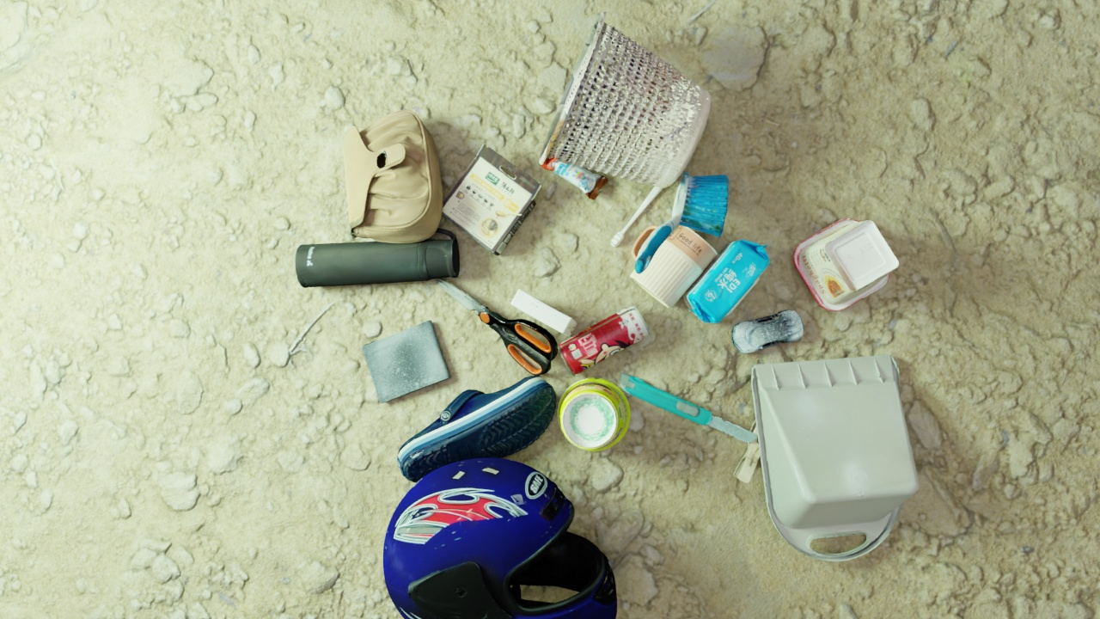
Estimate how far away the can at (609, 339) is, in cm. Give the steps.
Edge pixels: (564, 360), (643, 318)
True size: about 13.3 cm
Apparent size = sqrt((643 - 564)^2 + (360 - 318)^2) = 89 px
Focal length: about 790 px
Depth = focal length * true size / apparent size = 790 * 13.3 / 89 = 118.1 cm
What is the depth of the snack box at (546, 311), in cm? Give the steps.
Edge pixels: (514, 295), (573, 330)
True size: about 9.9 cm
Apparent size = sqrt((573 - 514)^2 + (330 - 295)^2) = 69 px
Depth = focal length * true size / apparent size = 790 * 9.9 / 69 = 113.3 cm
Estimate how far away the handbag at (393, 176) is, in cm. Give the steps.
Edge pixels: (397, 111), (397, 243)
True size: about 19.9 cm
Apparent size = 243 - 111 = 132 px
Depth = focal length * true size / apparent size = 790 * 19.9 / 132 = 119.1 cm
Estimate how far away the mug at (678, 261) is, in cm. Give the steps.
Edge pixels: (700, 235), (648, 294)
True size: about 11.6 cm
Apparent size = sqrt((700 - 648)^2 + (294 - 235)^2) = 79 px
Depth = focal length * true size / apparent size = 790 * 11.6 / 79 = 116.0 cm
